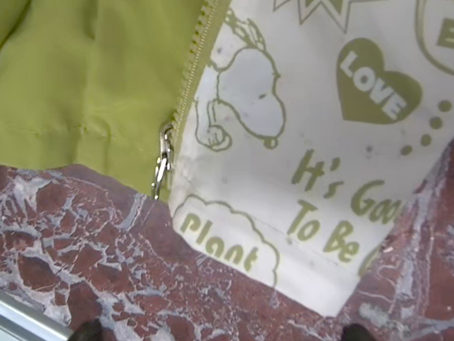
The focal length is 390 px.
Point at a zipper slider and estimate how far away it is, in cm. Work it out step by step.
Position in the image: (162, 168)
Edge pixels: (158, 199), (170, 120)
Size in the image = sqrt((170 - 158)^2 + (199 - 120)^2) = 80 px
Physical size ≈ 3.6 cm
Distance from the camera = focal length * physical size / size in the image = 390 * 3.6 / 80 = 17.6 cm
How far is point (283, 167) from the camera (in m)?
0.136
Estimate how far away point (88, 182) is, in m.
0.189
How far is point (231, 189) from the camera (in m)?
0.138
